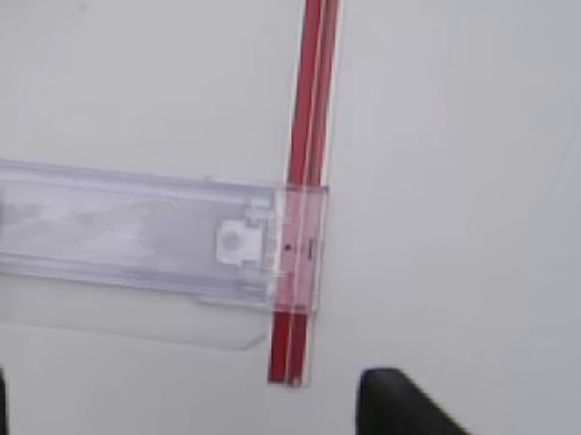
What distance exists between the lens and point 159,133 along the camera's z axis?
26.5cm

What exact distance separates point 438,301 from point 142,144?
99mm

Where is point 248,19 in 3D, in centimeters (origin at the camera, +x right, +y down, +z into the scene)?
(-1.3, -6.0, 26.7)

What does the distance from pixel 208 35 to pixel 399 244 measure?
0.279ft

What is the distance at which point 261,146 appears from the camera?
0.877ft

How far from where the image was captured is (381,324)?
0.27 meters

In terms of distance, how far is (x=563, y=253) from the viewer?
274 mm

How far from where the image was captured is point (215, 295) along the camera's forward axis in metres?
0.27

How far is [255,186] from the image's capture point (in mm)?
267

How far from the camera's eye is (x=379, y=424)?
0.11 metres

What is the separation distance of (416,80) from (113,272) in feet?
0.35

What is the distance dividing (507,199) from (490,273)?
2.3 centimetres

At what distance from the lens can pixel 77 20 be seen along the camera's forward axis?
0.864 feet

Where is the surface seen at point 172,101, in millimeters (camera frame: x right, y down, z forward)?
(-36, -35, 265)

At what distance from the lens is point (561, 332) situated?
0.897ft

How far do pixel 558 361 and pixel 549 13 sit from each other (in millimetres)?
102

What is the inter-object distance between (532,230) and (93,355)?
135mm

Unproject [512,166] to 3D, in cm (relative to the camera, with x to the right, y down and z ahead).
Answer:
(6.5, -1.5, 27.3)
